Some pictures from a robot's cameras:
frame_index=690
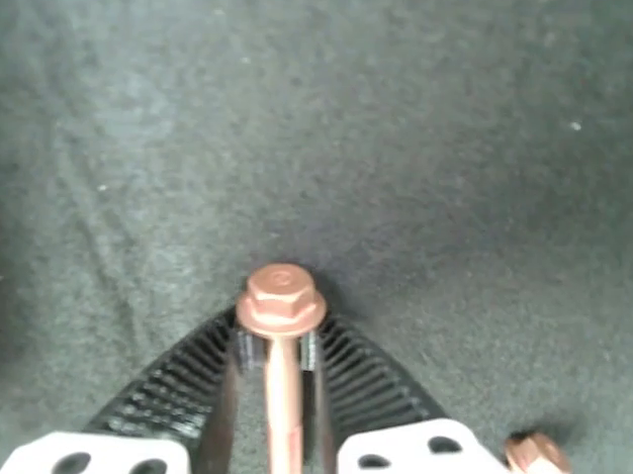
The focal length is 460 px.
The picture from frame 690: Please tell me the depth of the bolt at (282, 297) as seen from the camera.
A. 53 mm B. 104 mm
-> B
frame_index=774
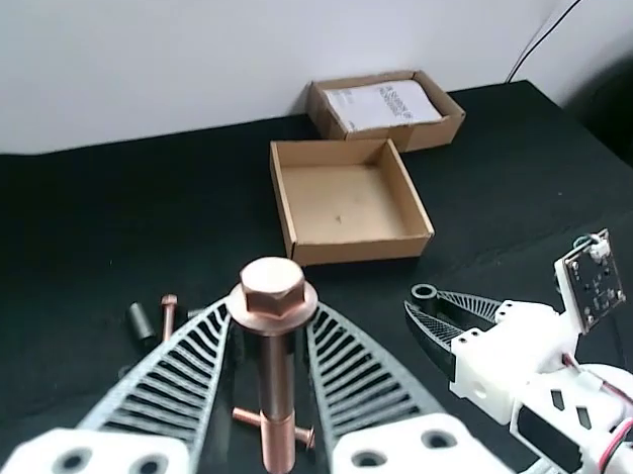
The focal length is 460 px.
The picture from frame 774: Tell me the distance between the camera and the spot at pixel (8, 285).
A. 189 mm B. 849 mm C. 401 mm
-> C
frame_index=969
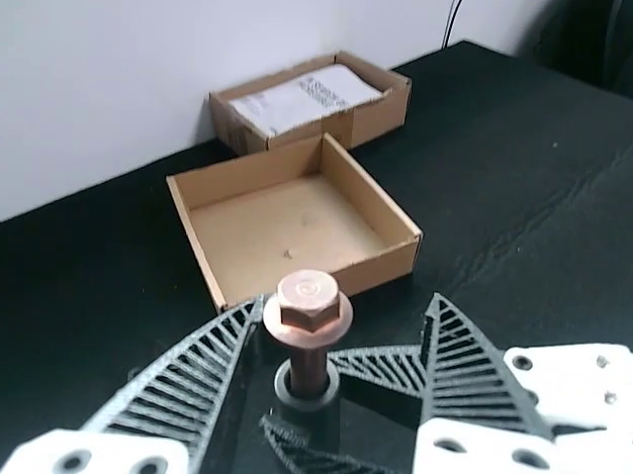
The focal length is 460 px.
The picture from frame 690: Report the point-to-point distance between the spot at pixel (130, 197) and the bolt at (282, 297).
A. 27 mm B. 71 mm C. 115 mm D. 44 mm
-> D
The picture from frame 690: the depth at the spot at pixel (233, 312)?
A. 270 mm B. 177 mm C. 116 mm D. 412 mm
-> C
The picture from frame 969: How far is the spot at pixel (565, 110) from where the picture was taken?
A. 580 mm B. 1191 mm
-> A
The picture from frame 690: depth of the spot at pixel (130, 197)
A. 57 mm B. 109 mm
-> B
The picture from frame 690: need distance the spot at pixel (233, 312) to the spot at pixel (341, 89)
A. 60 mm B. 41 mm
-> A
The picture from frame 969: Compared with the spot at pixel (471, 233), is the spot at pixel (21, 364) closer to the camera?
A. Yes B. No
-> A
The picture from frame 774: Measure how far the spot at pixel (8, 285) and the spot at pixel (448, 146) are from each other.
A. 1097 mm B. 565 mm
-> B
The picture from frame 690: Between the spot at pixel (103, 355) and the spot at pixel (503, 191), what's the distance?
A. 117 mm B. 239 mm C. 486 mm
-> A
